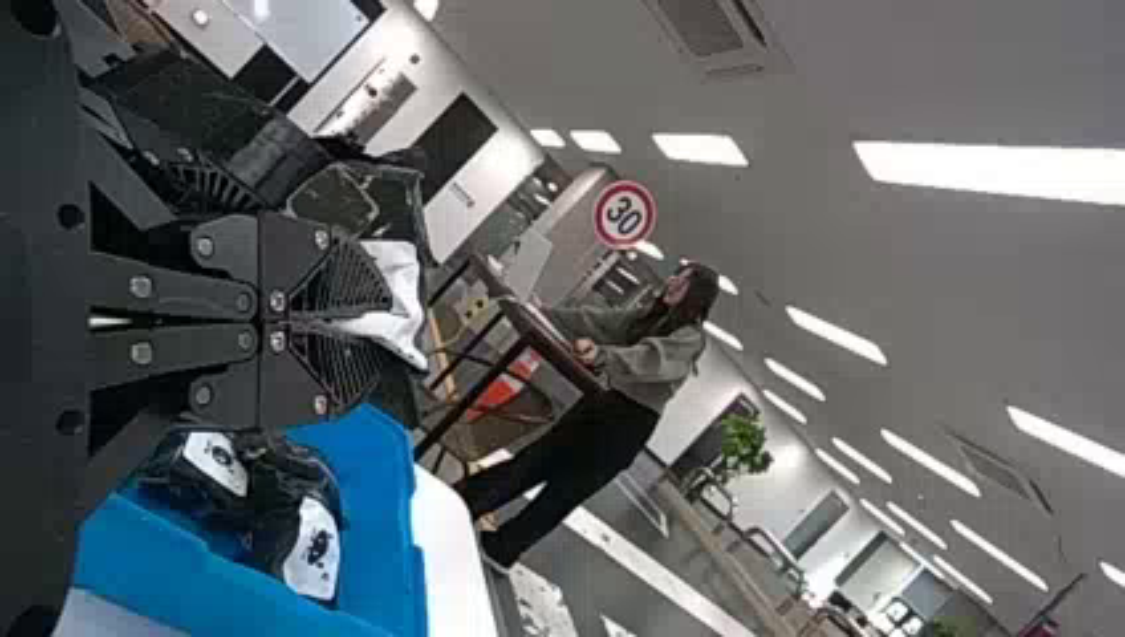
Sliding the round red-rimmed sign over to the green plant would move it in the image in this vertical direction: down.
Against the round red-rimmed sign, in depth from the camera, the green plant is farther.
